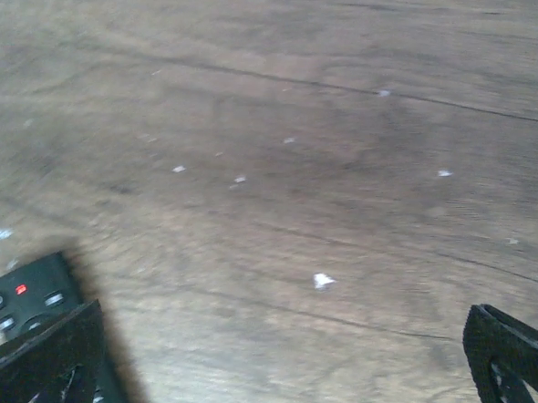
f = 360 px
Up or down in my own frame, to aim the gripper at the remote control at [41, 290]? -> Down
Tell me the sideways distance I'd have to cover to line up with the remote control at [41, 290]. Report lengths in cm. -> Left 12.3 cm
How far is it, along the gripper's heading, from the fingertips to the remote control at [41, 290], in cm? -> 6.3 cm
